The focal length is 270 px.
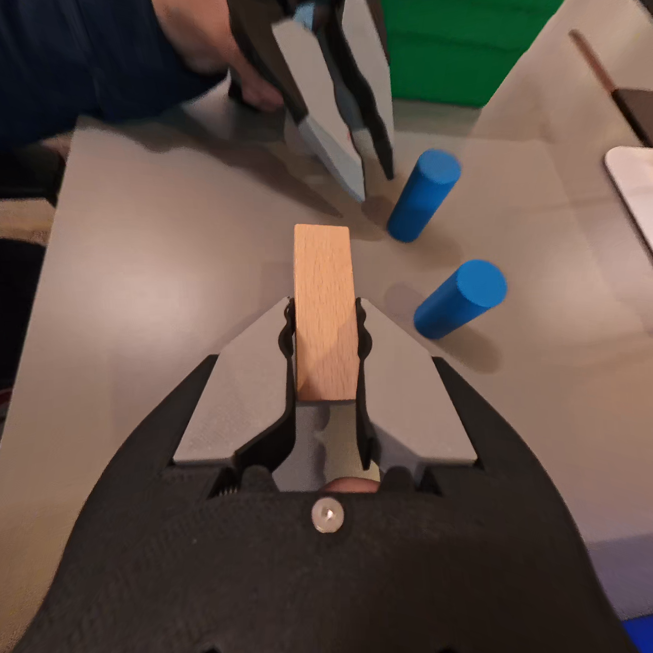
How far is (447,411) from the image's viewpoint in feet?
0.244

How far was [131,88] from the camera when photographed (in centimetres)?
21.4

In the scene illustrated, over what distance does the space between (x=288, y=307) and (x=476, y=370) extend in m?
0.153

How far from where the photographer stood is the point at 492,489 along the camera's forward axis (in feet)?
0.188

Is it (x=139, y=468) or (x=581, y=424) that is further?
(x=581, y=424)

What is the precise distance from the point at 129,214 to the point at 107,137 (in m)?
0.083

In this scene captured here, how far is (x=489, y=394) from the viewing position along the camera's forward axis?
195 mm

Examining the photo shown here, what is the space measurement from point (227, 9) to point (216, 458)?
228 millimetres

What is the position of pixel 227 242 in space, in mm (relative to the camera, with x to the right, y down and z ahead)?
(-76, -64, 210)

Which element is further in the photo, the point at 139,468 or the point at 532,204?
the point at 532,204

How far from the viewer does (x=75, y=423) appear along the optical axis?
0.159m

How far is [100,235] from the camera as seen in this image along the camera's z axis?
20.0 cm

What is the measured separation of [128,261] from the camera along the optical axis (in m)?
0.196

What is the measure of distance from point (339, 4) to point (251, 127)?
11.8 cm

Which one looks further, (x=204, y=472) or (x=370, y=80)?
(x=370, y=80)

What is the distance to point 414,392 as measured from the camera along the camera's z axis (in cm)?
8.0

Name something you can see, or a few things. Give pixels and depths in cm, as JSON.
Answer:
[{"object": "desk", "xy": [148, 282], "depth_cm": 19.2}, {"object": "wooden arch block", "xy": [323, 311], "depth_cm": 13.0}]

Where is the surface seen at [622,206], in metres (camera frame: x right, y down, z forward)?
(0.300, -0.122, 0.277)
